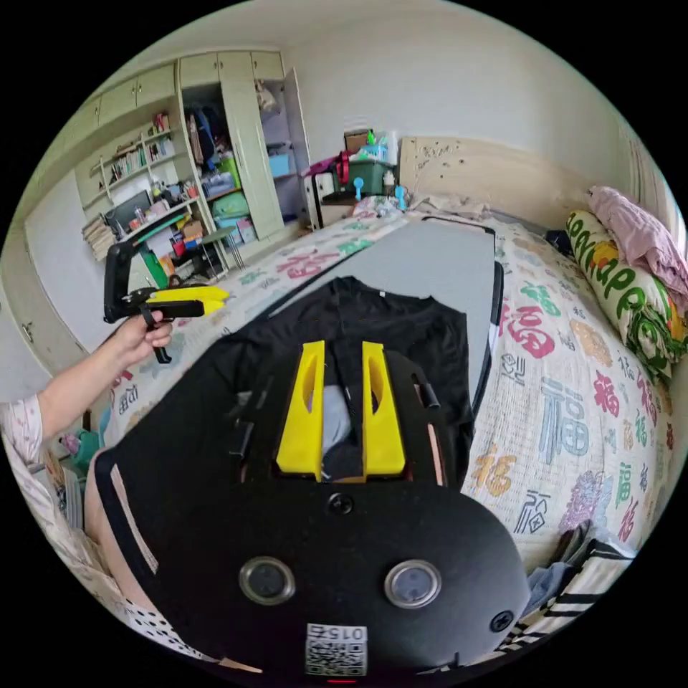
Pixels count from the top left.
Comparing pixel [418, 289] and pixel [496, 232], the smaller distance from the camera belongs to pixel [418, 289].
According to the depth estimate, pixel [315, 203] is 224.4 cm from the camera.
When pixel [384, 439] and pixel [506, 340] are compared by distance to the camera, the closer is pixel [384, 439].
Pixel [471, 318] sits 50.5 cm from the camera.
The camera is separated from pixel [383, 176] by 178.6 cm.
